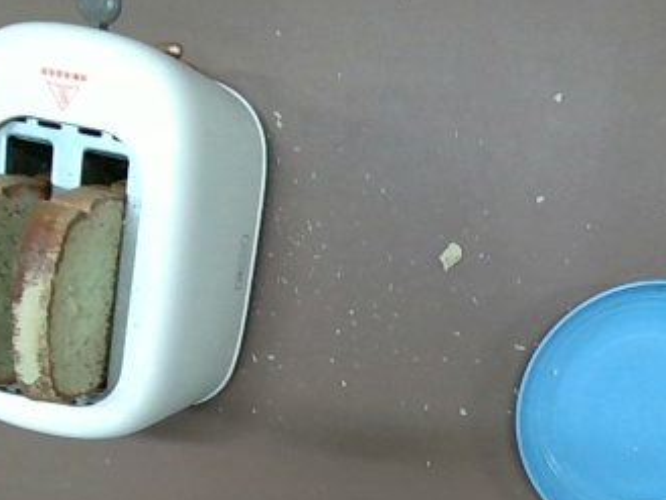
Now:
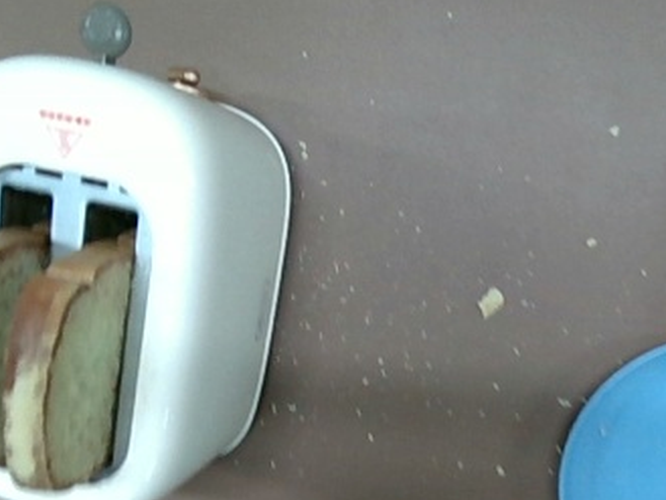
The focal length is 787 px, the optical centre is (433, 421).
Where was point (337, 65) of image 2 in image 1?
[307, 42]
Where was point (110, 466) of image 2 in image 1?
[104, 389]
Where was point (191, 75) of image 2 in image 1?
[175, 49]
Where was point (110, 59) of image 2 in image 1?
[103, 25]
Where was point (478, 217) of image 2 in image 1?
[438, 178]
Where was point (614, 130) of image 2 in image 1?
[558, 97]
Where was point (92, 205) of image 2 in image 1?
[87, 153]
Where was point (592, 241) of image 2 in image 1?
[541, 198]
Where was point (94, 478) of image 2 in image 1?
[90, 397]
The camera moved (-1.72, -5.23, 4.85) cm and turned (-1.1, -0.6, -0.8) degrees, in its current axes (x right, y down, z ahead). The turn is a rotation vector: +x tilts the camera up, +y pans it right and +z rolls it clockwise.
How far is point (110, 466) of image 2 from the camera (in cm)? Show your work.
In image 1: (104, 389)
Lens distortion: small
With the camera's turn undone = (104, 389) rotated by (1.1, 0.6, 0.8) degrees = (114, 370)
Parallax in y = 370 - 466 = -96 px
Pixels from centre = 370 - 421 = -51 px
Depth = (focal length * move down - pixels from centre * move ahead) / parallax = (787 * (-5.23) - (-51) * 4.85) / (-96) = (-4116.01 - (-247.35)) / (-96) = -3868.66 / (-96) = 40.3 cm
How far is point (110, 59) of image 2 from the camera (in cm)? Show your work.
In image 1: (103, 25)
Lens distortion: small
With the camera's turn undone = (103, 25) rotated by (1.1, 0.6, 0.8) degrees = (115, 3)
Parallax in y = 3 - 59 = -56 px
Pixels from centre = 3 - 421 = -418 px
Depth = (focal length * move down - pixels from centre * move ahead) / parallax = (787 * (-5.23) - (-418) * 4.85) / (-56) = (-4116.01 - (-2027.3)) / (-56) = -2088.71 / (-56) = 37.3 cm
